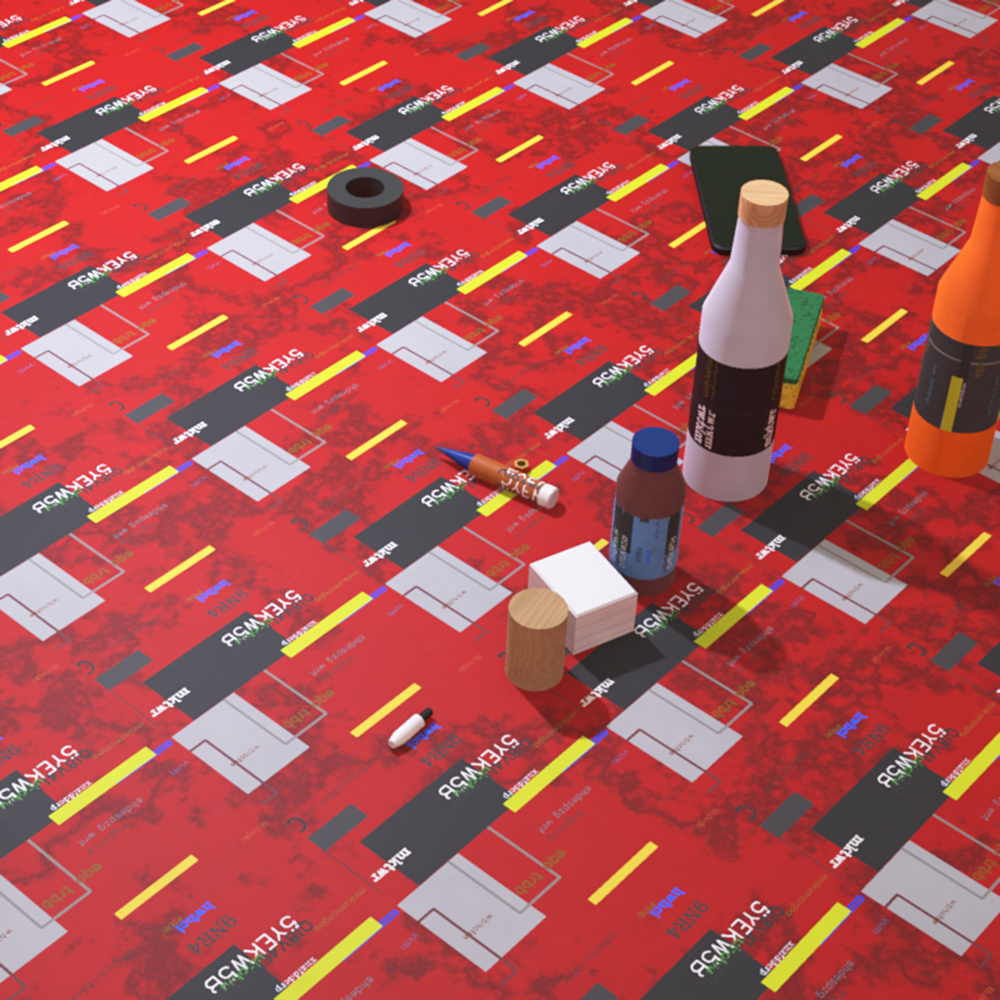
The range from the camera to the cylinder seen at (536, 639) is 1.2 meters.
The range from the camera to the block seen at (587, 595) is 1.3 meters.
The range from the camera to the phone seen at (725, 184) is 1.7 meters.
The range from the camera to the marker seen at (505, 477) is 1.4 meters.
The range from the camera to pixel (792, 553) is 1.4 meters.
